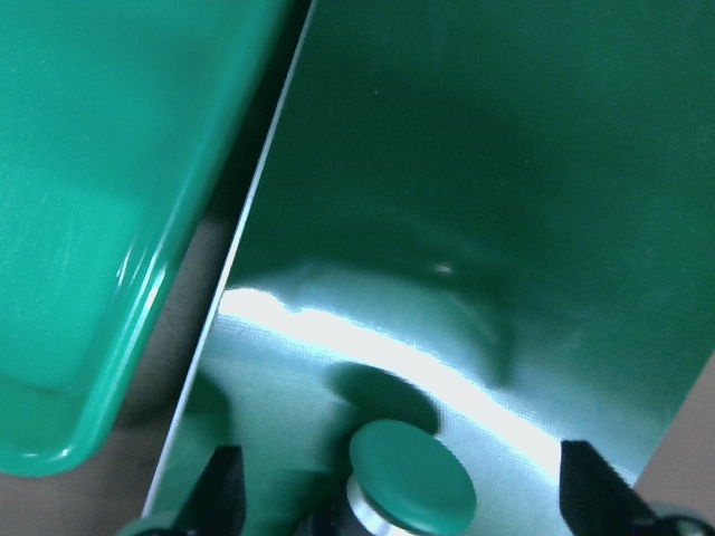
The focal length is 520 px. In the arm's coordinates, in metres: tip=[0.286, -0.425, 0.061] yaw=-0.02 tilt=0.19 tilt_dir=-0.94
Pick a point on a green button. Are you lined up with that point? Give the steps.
Green button: pixel (406, 471)
Where the gripper would land: (398, 455)
Error right in the image ≈ 0.000 m
Error up in the image ≈ 0.005 m, ignoring height (the point only appears below the landing spot because of the viewpoint)
Image right, in the arm's axes = (cos(yaw), sin(yaw)) = (cos(-0.02), sin(-0.02)) = (1.000, -0.020)
Image up, in the arm's axes = (-sin(yaw), cos(yaw)) = (0.020, 1.000)
Move = error right * image right + error up * image up = 0.000 * (1.000, -0.020) + 0.005 * (0.020, 1.000) = (0.000, 0.005) m
Goal = tip + move = (0.286, -0.425) + (0.000, 0.005) = (0.286, -0.420) m
Length of the move = sqrt(0.000^2 + 0.005^2) = 0.005 m
Lined up (within 0.02 m)? 0.005 < 0.02, so yes
